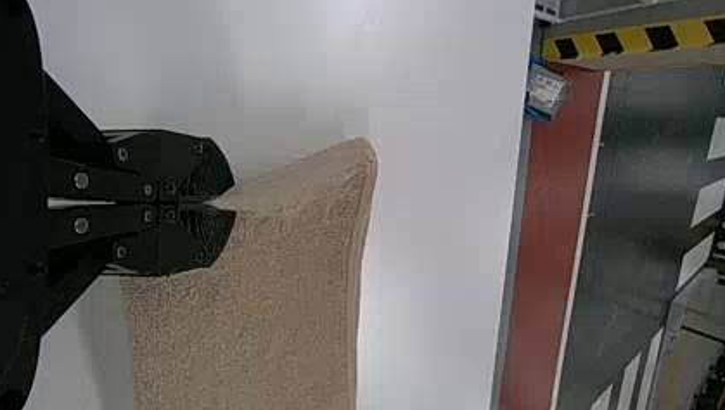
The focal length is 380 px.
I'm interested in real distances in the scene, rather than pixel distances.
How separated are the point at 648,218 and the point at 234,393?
452.8 centimetres

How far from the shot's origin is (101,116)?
0.193m

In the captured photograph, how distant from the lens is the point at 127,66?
7.75 inches

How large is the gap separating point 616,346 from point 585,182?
2.285 m

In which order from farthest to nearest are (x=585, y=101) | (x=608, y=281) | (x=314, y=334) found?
1. (x=608, y=281)
2. (x=585, y=101)
3. (x=314, y=334)

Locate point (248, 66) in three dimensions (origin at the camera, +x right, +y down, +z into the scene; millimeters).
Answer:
(-72, -88, 236)

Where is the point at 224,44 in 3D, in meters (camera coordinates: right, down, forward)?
(-0.084, -0.097, 0.224)

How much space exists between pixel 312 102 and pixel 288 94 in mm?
19

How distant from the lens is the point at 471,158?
393mm

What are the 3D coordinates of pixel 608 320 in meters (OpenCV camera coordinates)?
(2.305, 1.089, 3.495)

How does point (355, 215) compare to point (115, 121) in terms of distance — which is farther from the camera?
point (355, 215)

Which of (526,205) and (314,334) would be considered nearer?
(314,334)

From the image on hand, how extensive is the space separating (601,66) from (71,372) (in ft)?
8.419

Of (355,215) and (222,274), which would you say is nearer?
(222,274)

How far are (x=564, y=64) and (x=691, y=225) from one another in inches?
174.46

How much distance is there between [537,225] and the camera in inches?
90.54

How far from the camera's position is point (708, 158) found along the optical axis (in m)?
4.869

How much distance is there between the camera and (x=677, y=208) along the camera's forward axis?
14.214 feet

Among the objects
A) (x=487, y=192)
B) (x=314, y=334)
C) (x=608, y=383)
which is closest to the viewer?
(x=314, y=334)

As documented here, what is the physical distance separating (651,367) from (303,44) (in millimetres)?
6384

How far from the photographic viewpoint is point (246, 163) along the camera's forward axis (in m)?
0.246

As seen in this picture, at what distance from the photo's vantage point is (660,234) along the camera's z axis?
4083 mm

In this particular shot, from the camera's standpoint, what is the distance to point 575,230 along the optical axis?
8.745ft
